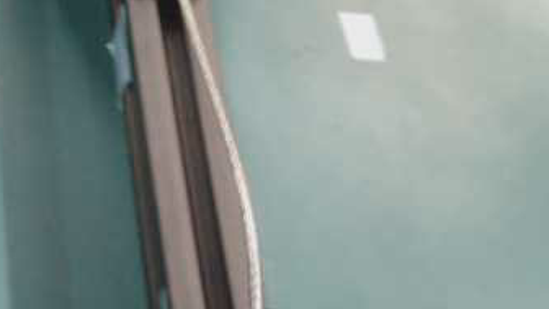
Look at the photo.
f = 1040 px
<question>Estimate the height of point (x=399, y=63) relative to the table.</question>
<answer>about 0.0cm</answer>
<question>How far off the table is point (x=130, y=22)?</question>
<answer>about 3.5cm</answer>
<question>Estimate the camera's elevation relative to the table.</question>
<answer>about 20.8cm</answer>
